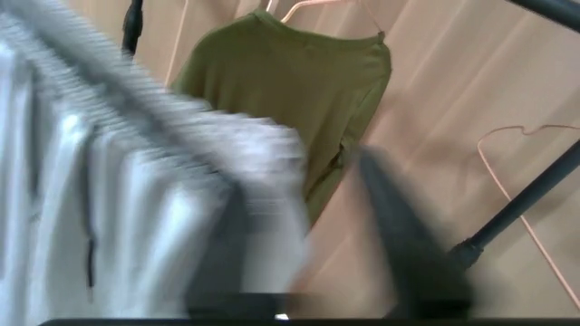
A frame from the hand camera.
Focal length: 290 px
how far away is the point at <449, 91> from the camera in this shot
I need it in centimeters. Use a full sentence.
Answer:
In camera coordinates, the point at <449, 91> has a depth of 59.3 centimeters.
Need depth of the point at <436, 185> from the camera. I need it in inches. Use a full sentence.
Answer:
In this image, the depth of the point at <436, 185> is roughly 27.3 inches.
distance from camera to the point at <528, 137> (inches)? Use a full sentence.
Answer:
The camera is separated from the point at <528, 137> by 22.5 inches.
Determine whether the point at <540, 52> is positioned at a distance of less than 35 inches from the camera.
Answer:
yes
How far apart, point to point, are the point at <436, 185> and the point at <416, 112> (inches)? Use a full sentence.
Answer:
The estimated distance from the point at <416, 112> to the point at <436, 185> is 7.3 inches.
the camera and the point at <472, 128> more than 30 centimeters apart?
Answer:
yes
